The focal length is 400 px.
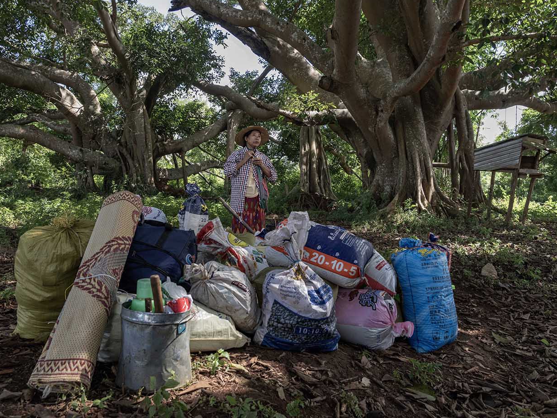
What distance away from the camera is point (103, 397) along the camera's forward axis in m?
2.03

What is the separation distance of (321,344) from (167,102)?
1188 cm

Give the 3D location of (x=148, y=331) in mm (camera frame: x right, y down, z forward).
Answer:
(-659, 617, 2038)

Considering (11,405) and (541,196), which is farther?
(541,196)

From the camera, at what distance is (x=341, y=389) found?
2357mm

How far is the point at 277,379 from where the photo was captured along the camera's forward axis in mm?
2348

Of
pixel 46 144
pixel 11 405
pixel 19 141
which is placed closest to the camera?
pixel 11 405

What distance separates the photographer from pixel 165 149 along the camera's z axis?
1292 centimetres

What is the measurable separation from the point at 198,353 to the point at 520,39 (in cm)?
585

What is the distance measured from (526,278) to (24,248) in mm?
5229

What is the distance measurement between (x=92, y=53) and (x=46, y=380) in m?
9.50

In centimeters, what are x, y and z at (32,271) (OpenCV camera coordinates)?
(-151, 38, 248)

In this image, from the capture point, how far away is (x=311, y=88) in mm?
9254

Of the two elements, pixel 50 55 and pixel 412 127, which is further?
pixel 50 55

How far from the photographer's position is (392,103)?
25.4 ft

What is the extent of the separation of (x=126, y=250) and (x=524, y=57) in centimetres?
565

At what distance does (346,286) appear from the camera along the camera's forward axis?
3.03 metres

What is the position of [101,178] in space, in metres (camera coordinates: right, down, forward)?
(-5.94, -1.03, 13.50)

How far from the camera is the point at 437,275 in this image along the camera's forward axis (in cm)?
316

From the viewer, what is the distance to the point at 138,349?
2.05 m

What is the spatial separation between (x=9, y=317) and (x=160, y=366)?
5.34 feet

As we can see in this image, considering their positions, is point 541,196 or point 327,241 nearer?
point 327,241

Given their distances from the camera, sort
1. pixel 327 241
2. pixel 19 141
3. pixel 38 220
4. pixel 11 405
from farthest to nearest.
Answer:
pixel 19 141 > pixel 38 220 > pixel 327 241 > pixel 11 405
